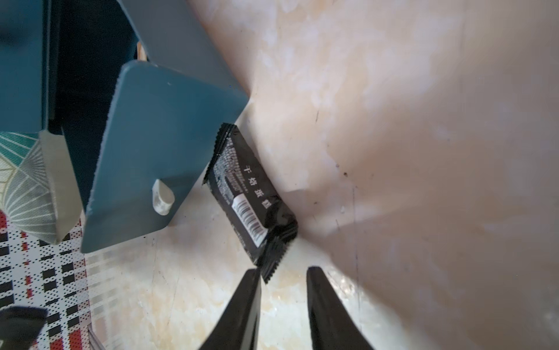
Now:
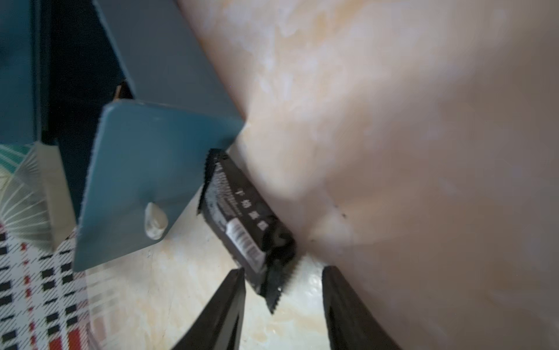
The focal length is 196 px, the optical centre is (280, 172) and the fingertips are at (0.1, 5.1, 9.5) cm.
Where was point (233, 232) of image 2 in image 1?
[238, 207]
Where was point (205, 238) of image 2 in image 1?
[210, 217]
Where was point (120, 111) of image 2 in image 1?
[136, 71]
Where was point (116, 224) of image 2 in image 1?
[125, 203]
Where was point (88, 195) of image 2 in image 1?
[100, 165]
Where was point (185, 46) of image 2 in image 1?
[191, 28]
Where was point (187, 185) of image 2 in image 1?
[194, 165]
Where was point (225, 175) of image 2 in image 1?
[235, 151]
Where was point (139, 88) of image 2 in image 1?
[152, 52]
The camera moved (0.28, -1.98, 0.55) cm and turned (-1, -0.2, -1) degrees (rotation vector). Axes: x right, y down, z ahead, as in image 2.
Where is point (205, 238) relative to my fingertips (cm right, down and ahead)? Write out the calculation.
Match in image 1: (210, 217)
Lens distortion: small
Without the rotation = (210, 217) rotated by (1, 0.2, 1) degrees = (210, 212)
Shift in y = 212 - 238 = -26 px
Pixels from centre = 212 - 172 = 40 px
Depth = (focal length * move down - pixels from centre * move ahead) / shift = (196 * (-1.98) - 40 * 0.55) / (-26) = (-388.08 - 22) / (-26) = -410.08 / (-26) = 15.8 cm
Right of the camera ≈ -6.1 cm
Down from the camera ≈ 5.0 cm
Offset = (right, down, depth) - fingertips = (-6.1, 5.0, 15.8) - (0.1, 5.1, 9.5) = (-6.2, -0.1, 6.3) cm
Between the fingers? no
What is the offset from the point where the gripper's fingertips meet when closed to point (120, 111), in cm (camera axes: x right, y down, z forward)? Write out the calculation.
Match in image 1: (136, 71)
Lens distortion: small
Without the rotation = (136, 71) rotated by (1, 0.2, 1) degrees = (138, 64)
Shift in y = 64 - 111 = -47 px
Pixels from centre = 64 - 172 = -108 px
Depth = (focal length * move down - pixels from centre * move ahead) / shift = (196 * (-1.98) - (-108) * 0.55) / (-47) = (-388.08 - (-59.4)) / (-47) = -328.68 / (-47) = 7.0 cm
Right of the camera ≈ -5.8 cm
Down from the camera ≈ -2.0 cm
Offset = (right, down, depth) - fingertips = (-5.8, -2.0, 7.0) - (0.1, 5.1, 9.5) = (-5.9, -7.1, -2.5) cm
Between the fingers? no
